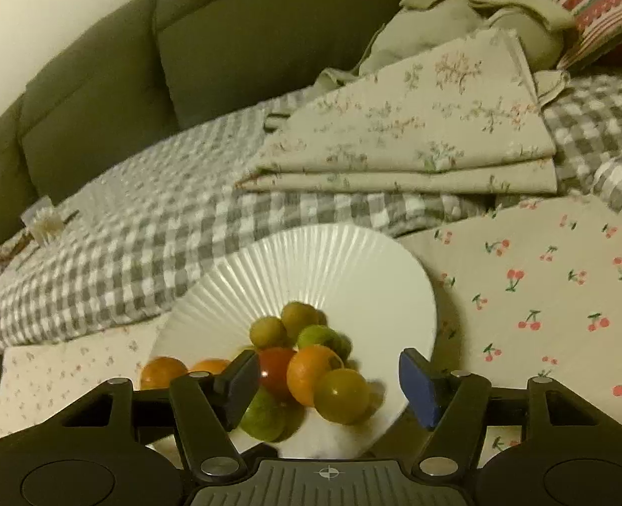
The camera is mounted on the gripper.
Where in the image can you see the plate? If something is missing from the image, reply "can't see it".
<329, 261>
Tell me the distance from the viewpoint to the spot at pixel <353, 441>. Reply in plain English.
The spot at pixel <353, 441> sits about 16.6 centimeters away.
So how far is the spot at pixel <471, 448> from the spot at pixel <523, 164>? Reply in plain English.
They're about 27.3 centimeters apart.
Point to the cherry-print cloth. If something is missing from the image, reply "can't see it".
<554, 281>
